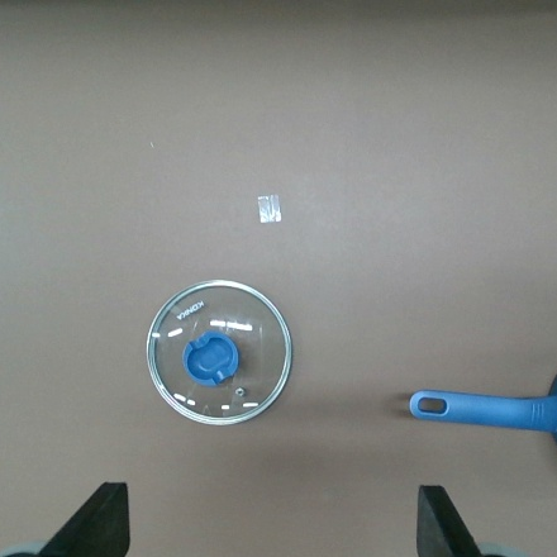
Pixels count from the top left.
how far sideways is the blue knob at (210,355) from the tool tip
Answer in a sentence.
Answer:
Compared with the fingertips, the blue knob at (210,355) sits off to the side by 9.9 cm left.
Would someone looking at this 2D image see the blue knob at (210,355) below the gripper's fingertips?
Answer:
No.
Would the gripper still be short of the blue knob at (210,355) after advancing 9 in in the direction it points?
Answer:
Yes
